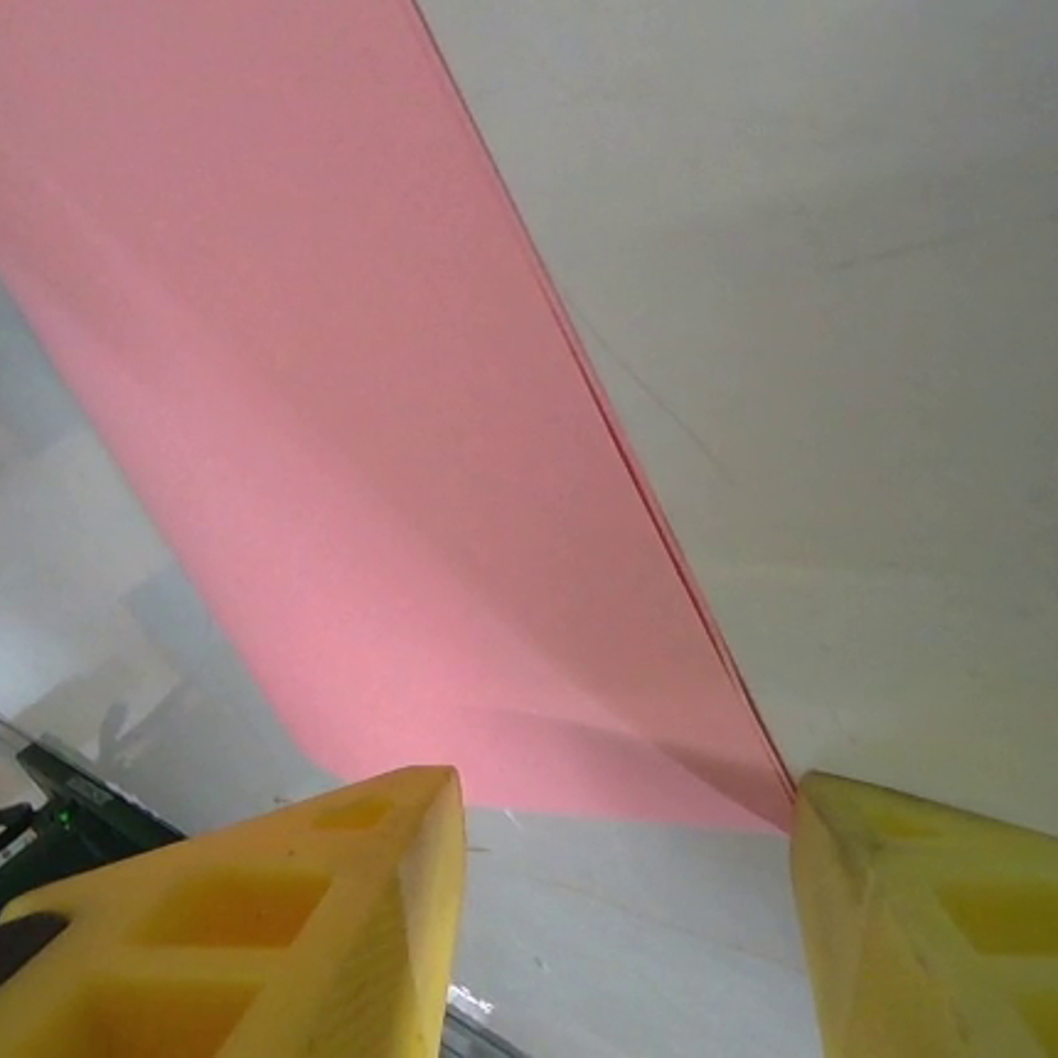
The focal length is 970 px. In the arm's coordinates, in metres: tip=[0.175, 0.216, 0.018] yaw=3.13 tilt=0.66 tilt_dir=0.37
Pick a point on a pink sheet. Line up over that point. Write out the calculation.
Pink sheet: pixel (175, 97)
Spot straight below the gripper: (685, 751)
Offset right in the image ≈ -0.058 m
Offset up in the image ≈ 0.055 m
Image right, in the arm's axes = (cos(yaw), sin(yaw)) = (cos(3.13), sin(3.13)) = (-1.000, 0.012)
Image up, in the arm's axes = (-sin(yaw), cos(yaw)) = (-0.012, -1.000)
Move = offset right × image right + offset up × image up = -0.058 × (-1.000, 0.012) + 0.055 × (-0.012, -1.000) = (0.057, -0.056) m
Goal = tip + move = (0.175, 0.216) + (0.057, -0.056) = (0.232, 0.160) m
Length of the move = √(0.057² + (-0.056)²) = 0.080 m
Lined up already (within 0.02 m)? 0.080 ≥ 0.02, so no
